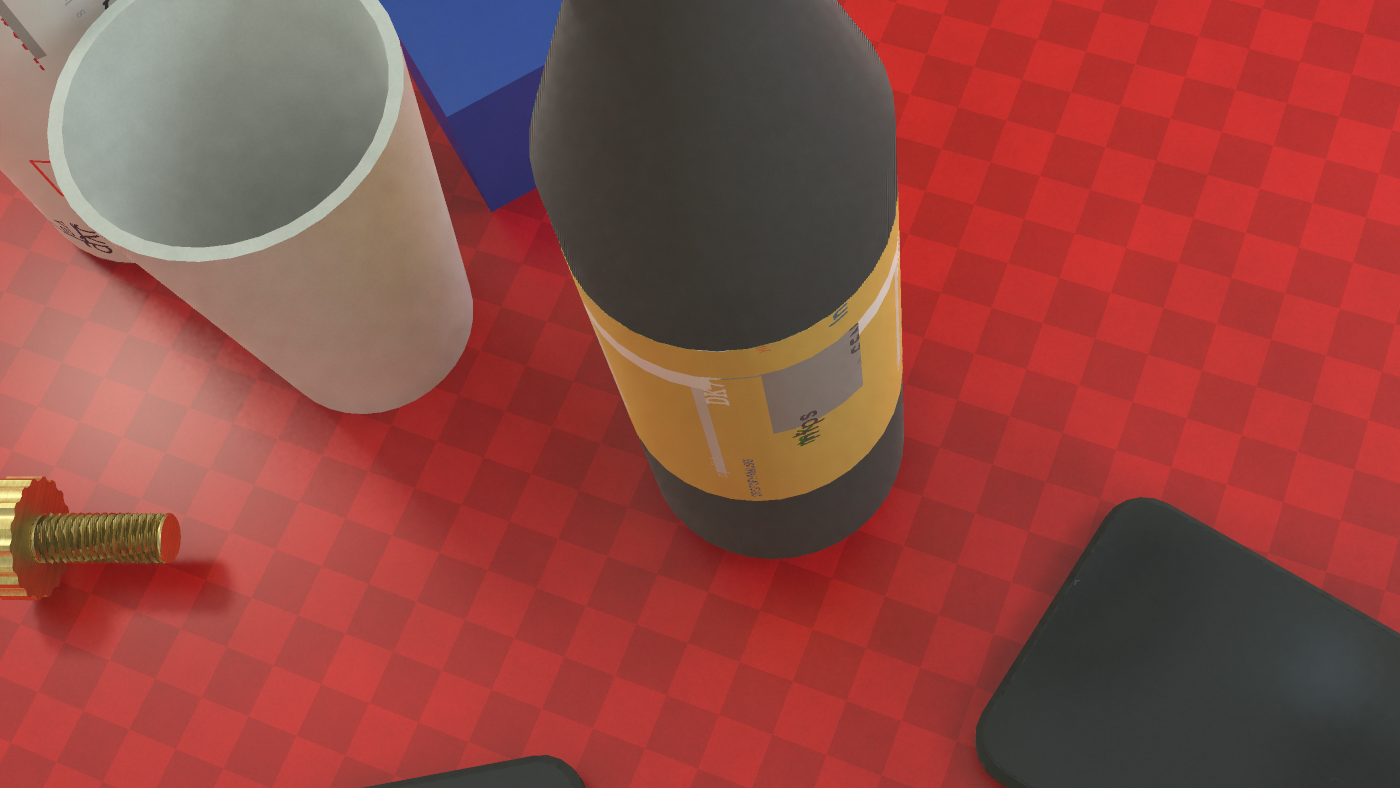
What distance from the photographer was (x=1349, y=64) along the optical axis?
428 mm

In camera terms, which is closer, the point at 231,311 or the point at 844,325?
the point at 844,325

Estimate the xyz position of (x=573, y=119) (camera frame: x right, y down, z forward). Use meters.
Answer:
(-0.019, -0.041, 0.257)

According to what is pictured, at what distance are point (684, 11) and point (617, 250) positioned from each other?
5.1cm

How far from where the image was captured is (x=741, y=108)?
0.245m

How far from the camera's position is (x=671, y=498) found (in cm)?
38.9

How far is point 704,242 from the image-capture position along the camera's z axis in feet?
0.860

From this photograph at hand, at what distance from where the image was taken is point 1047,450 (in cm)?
39.8

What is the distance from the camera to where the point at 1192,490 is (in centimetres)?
39.0

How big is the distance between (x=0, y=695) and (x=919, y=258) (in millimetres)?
241

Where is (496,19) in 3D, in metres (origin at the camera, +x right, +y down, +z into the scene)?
(-0.048, -0.088, 0.408)

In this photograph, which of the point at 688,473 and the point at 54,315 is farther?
the point at 54,315

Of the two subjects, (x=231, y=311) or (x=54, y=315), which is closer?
(x=231, y=311)

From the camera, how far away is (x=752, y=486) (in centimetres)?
35.1

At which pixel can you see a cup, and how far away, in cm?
(256, 158), 40.1 cm

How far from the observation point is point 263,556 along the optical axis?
411mm

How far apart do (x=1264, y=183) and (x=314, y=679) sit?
0.254 meters

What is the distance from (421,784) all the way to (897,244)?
162 millimetres
